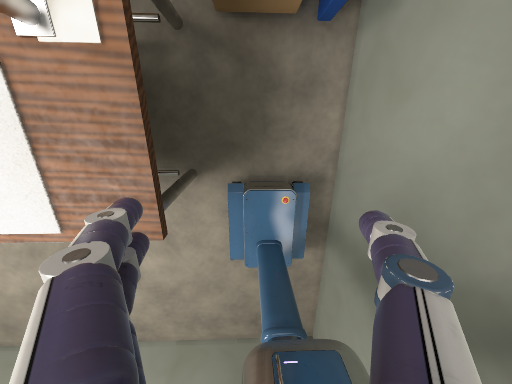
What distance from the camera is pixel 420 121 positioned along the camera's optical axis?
2.424 ft

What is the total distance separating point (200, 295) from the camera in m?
1.785

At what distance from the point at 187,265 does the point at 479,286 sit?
1.661 m

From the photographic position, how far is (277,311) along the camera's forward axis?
0.813 m

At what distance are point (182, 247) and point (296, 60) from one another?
1532 millimetres

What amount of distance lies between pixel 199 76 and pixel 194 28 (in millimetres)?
236

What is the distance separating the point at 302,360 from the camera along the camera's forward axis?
45.1 cm

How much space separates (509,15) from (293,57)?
34.98 inches

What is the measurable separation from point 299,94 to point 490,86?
0.878 meters

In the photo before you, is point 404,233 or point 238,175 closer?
point 404,233

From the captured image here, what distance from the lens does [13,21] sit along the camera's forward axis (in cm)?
51.4

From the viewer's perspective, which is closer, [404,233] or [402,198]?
[404,233]

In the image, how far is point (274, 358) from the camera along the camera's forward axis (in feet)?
1.496

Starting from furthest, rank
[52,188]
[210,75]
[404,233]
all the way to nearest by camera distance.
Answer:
[210,75] → [52,188] → [404,233]

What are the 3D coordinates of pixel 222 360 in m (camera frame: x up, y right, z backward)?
(-1.505, -0.299, -1.806)

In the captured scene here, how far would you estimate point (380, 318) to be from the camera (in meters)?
0.061

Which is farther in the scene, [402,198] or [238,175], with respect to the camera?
[238,175]

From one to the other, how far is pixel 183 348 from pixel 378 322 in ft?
7.992

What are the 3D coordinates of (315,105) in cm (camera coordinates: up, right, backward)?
(55.1, 37.9, -128.9)

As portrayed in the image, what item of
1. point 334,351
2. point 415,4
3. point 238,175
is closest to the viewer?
point 334,351

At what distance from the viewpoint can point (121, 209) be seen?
3.96 inches

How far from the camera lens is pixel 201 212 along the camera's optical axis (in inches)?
59.58

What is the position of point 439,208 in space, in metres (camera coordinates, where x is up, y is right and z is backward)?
(-0.054, 0.606, -0.667)
